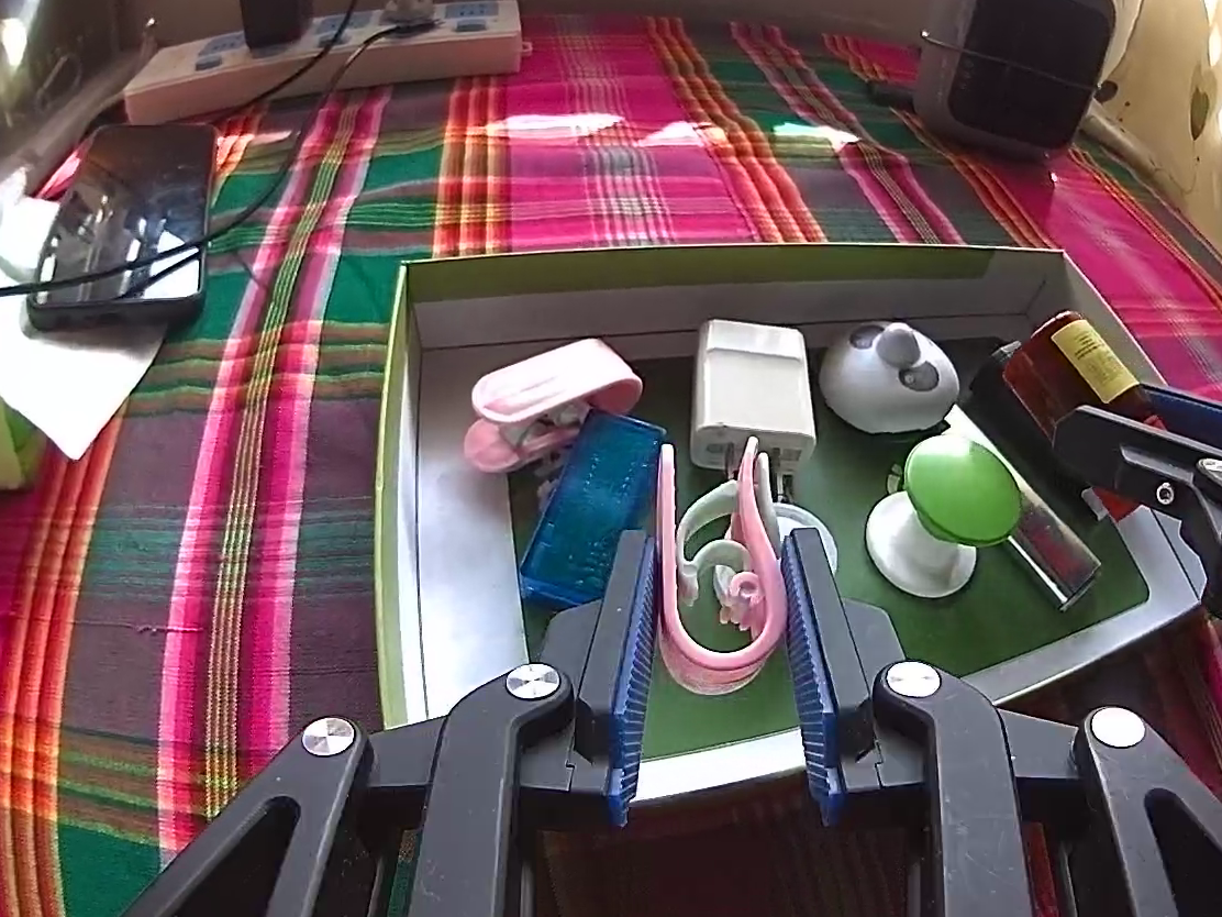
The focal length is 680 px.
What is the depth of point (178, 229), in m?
0.206
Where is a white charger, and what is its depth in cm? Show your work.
Pixel: (754, 379)
Endpoints: (693, 396), (810, 396)
Span in the image = 810 − 693 = 117 px
Actual span ≈ 3.3 cm
Depth = focal length × actual span / span in the image = 680 × 3.3 / 117 = 19.2 cm
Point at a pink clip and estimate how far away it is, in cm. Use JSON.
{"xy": [534, 405], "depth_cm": 16.4}
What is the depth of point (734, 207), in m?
0.287
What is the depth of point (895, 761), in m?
0.068
